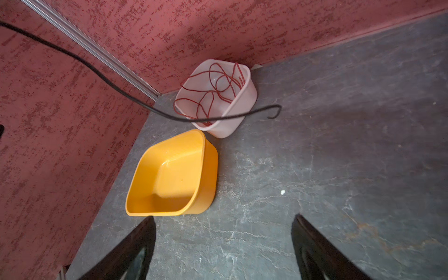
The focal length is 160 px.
If the gripper moves 30 centimetres in the direction it points, is it still short of the empty orange bin seen at (x=204, y=155), or not? Yes or no? No
In this picture, how far from the camera is the pale pink bin seen at (x=247, y=96)? 32.8 centimetres
Please give the horizontal and the vertical move that line up the jaws with the pale pink bin seen at (x=247, y=96). 5.8 centimetres to the right and 0.8 centimetres up
Is the empty orange bin seen at (x=204, y=155) to the gripper's left or to its right? Left
